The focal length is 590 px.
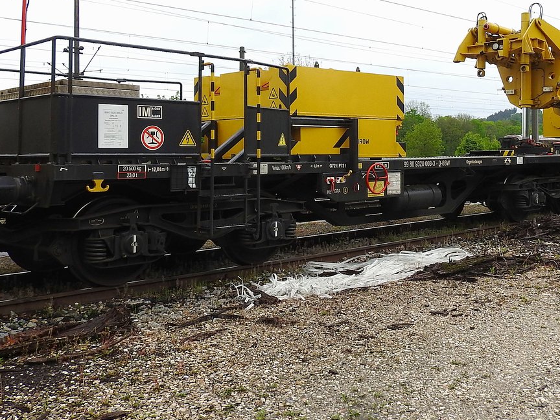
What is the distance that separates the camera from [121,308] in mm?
5603

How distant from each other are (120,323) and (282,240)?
271 cm

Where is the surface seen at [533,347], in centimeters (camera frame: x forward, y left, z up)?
(468, -200, -108)

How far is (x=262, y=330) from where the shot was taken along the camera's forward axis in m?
5.11

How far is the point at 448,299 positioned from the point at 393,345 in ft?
5.38

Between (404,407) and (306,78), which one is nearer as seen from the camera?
(404,407)

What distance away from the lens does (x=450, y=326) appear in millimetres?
5209

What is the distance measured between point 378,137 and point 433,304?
10.8 feet

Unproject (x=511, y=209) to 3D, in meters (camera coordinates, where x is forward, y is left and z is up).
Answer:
(11.29, -4.45, 0.02)

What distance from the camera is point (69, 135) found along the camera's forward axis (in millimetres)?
5338

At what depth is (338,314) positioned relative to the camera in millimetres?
5566

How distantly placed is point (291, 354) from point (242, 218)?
8.34 ft

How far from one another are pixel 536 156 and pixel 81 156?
27.9 ft

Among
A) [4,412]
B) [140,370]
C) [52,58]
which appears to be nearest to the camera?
[4,412]

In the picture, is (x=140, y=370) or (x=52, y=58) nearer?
(x=140, y=370)

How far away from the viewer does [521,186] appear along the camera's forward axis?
11.1m

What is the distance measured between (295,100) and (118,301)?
3.33m

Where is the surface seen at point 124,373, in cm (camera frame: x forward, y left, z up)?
(417, 109, -114)

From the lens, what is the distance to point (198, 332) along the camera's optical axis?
199 inches

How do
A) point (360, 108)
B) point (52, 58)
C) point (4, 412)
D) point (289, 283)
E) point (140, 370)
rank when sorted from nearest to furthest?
point (4, 412) → point (140, 370) → point (52, 58) → point (289, 283) → point (360, 108)

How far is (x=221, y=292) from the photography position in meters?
6.36

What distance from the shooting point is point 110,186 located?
6.09m

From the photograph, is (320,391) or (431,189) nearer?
(320,391)
